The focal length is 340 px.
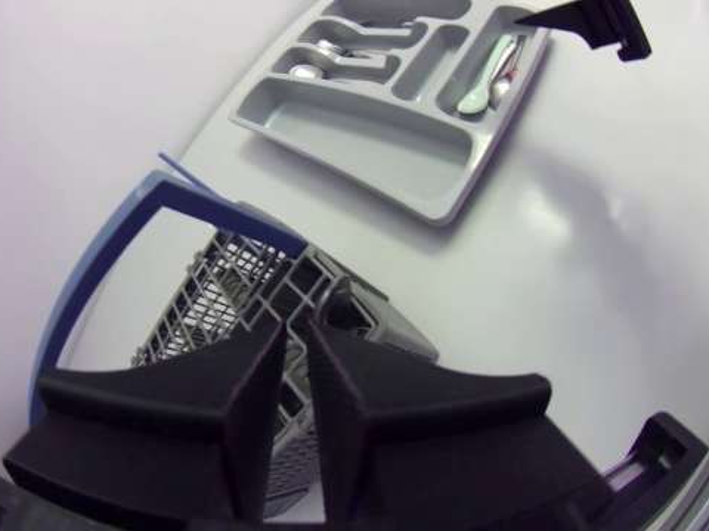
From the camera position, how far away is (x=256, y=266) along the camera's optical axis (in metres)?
0.189

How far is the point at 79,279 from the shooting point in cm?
10.3

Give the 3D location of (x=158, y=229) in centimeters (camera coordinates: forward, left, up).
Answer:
(53.6, 35.7, 6.3)

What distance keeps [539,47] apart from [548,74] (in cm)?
3.1

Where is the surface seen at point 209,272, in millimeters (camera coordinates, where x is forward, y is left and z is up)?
(213, 99, -6)

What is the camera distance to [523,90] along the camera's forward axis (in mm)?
244

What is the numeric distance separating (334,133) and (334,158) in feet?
0.325

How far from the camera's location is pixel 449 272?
259 millimetres

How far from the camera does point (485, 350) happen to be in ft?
0.737

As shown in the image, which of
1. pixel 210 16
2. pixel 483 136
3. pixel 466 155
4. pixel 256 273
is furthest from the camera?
pixel 210 16

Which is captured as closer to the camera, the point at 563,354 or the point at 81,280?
the point at 81,280

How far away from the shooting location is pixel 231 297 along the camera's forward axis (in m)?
0.189

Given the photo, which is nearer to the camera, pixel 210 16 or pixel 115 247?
pixel 115 247

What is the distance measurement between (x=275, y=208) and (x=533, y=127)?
11.72 inches

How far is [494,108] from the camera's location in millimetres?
277

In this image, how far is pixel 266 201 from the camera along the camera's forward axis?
401 mm

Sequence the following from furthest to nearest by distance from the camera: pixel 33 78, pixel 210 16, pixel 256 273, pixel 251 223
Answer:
1. pixel 210 16
2. pixel 33 78
3. pixel 256 273
4. pixel 251 223

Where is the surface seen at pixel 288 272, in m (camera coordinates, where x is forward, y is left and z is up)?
(0.175, 0.035, -0.004)

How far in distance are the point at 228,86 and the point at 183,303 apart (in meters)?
0.573

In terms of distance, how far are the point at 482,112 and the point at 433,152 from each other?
66 mm

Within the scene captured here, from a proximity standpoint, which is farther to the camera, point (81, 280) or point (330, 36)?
point (330, 36)

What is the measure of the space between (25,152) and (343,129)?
1.924 ft

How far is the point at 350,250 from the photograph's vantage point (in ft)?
1.027
